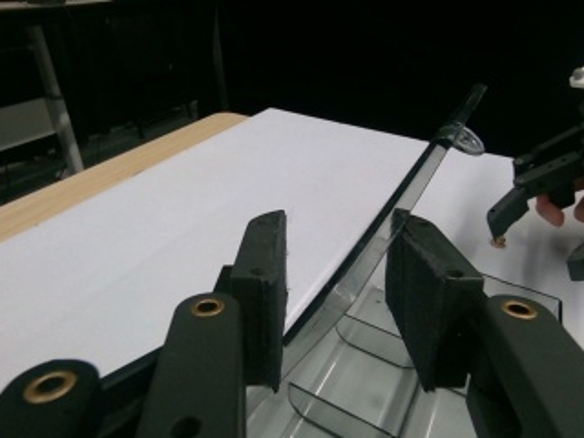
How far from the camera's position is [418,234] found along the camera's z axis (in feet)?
0.290

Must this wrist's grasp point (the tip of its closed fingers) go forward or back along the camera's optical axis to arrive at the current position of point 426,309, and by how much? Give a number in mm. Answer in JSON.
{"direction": "back", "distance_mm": 36}

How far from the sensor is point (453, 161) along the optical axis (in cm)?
49.5

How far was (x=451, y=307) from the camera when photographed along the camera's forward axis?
7.2 cm

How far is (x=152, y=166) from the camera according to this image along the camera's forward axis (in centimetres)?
46.8

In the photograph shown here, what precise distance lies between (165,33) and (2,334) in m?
2.249

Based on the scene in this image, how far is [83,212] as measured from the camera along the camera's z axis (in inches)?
15.18

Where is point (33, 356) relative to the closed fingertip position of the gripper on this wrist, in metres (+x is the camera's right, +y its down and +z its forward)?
(-0.173, 0.078, 0.136)

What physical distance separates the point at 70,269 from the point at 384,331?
0.246 metres

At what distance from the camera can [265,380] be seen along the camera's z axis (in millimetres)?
79

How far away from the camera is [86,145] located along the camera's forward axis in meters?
2.093

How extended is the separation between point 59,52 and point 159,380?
2.173 meters

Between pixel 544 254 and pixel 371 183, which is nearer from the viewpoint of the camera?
pixel 544 254

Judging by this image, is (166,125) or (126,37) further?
(166,125)

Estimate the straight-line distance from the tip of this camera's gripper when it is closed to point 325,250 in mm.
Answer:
231

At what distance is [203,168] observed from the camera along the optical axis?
46.7cm

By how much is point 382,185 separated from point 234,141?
0.696ft

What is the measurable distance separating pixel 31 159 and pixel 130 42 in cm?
75.6

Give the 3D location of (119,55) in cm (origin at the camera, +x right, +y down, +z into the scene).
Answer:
(-86.6, -82.3, 200.9)

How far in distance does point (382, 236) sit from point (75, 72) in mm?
2192

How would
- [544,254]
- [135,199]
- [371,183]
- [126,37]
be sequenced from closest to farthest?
[544,254]
[135,199]
[371,183]
[126,37]

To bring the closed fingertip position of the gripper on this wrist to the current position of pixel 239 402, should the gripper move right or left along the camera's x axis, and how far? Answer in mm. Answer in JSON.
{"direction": "left", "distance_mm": 20}

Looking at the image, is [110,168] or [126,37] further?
[126,37]

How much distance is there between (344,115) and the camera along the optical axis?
116.0 centimetres

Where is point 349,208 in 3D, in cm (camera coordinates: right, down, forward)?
(5.9, -1.0, 40.0)

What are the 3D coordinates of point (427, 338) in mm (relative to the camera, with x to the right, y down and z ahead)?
(27, 23, 76)

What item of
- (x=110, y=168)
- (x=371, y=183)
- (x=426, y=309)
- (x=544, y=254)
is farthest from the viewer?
(x=110, y=168)
